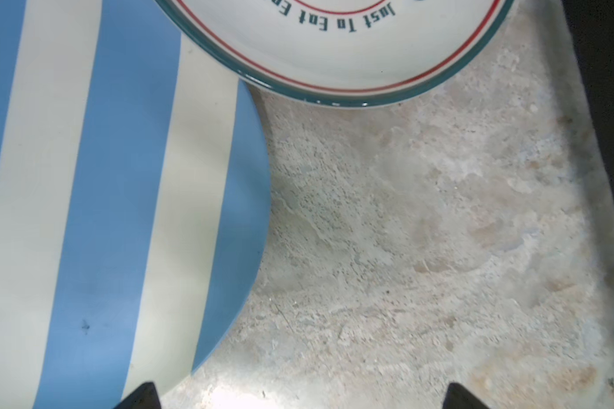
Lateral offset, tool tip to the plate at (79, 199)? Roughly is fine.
Left 10 centimeters.
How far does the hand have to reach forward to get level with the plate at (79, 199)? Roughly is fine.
About 6 centimeters.
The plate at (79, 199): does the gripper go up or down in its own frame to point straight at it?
Up.
